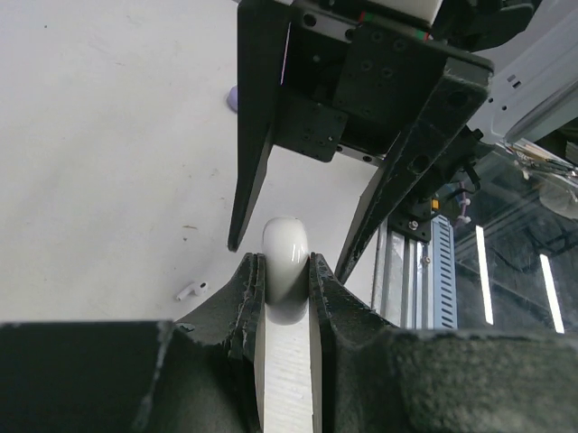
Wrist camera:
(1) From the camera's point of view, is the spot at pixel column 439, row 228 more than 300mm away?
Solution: yes
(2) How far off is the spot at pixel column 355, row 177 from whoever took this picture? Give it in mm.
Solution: about 539mm
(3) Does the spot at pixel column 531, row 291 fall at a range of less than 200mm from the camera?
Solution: no
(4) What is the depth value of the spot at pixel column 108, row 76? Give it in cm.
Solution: about 46.1cm
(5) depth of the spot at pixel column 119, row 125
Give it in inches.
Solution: about 16.9in
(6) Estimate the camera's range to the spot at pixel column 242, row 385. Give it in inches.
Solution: about 2.8in
